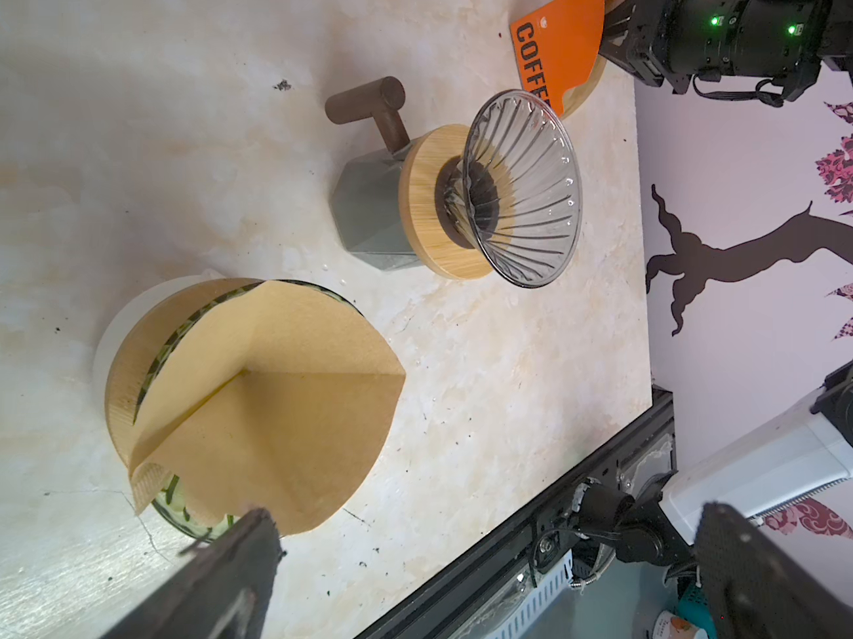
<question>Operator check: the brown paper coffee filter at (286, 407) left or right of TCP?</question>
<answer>Left.</answer>
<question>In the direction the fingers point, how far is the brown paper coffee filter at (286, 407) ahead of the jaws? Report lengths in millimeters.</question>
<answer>107mm.</answer>
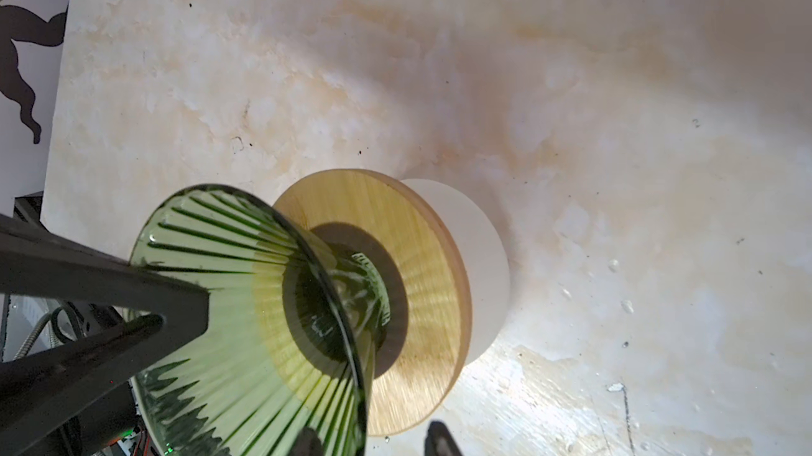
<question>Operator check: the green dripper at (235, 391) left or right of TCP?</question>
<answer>Left.</answer>
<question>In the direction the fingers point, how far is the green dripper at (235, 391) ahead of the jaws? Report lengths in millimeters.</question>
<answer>53mm.</answer>
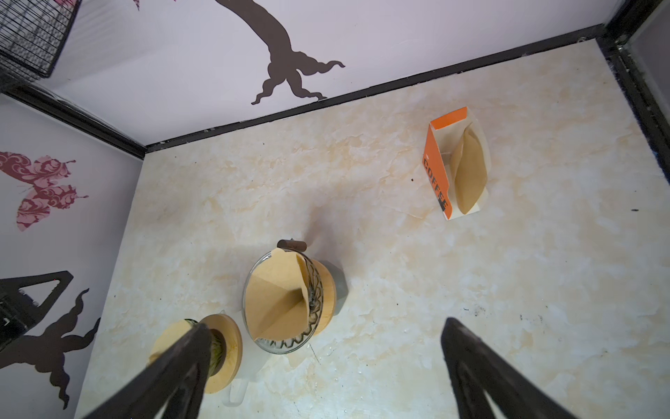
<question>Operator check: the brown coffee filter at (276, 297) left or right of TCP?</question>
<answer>Left.</answer>
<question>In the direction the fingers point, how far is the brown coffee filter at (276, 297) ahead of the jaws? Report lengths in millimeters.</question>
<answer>169mm.</answer>
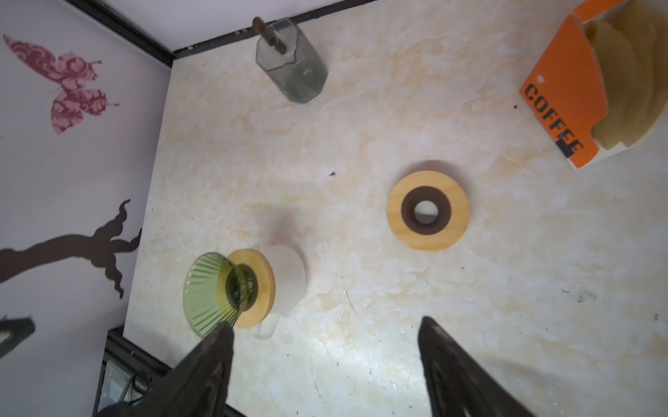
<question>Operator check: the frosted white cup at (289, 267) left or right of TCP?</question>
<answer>Left.</answer>
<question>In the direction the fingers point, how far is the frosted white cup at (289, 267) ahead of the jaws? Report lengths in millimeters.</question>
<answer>215mm.</answer>
